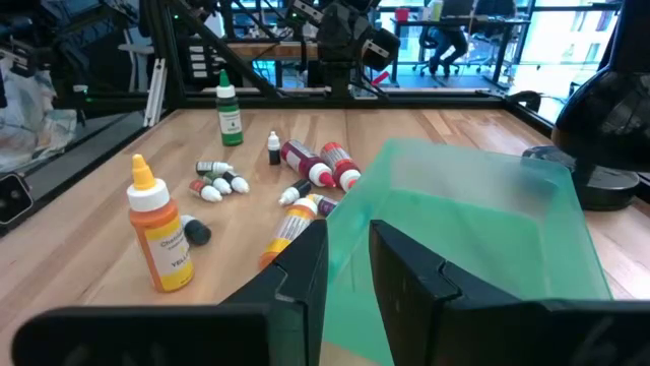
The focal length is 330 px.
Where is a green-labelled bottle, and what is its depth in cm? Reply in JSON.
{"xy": [226, 100], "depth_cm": 51.7}
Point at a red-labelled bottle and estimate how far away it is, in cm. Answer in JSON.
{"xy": [301, 158], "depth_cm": 44.0}
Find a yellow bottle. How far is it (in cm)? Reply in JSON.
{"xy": [154, 218], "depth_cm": 24.2}
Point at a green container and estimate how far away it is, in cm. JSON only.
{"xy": [485, 204], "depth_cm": 38.3}
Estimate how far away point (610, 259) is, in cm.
31.0
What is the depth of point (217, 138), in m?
0.579
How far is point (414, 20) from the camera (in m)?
3.733
